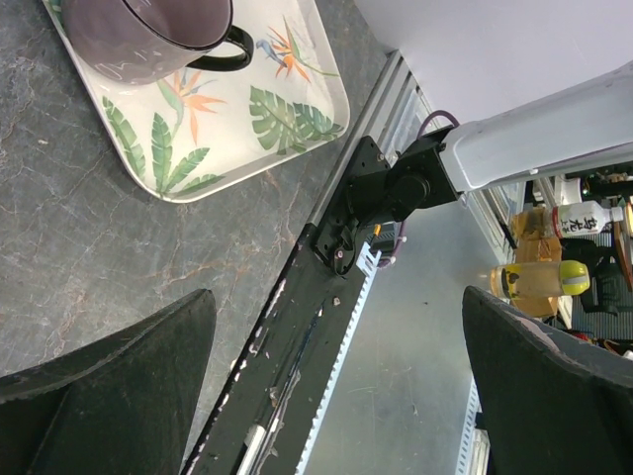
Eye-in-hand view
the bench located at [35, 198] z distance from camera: 0.290 m
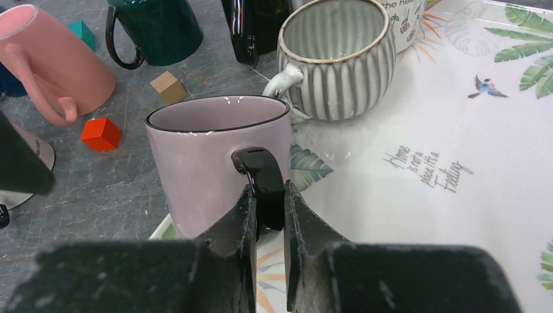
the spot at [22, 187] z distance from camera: 0.172 m
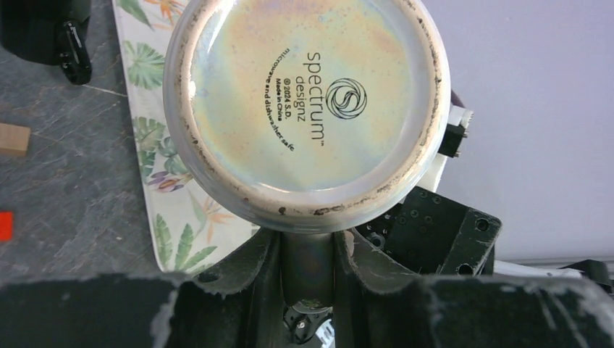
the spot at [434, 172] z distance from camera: 0.236 m
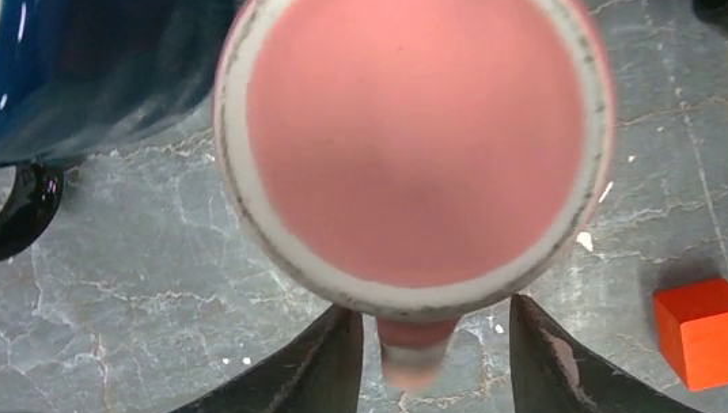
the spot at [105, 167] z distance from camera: 0.202 m
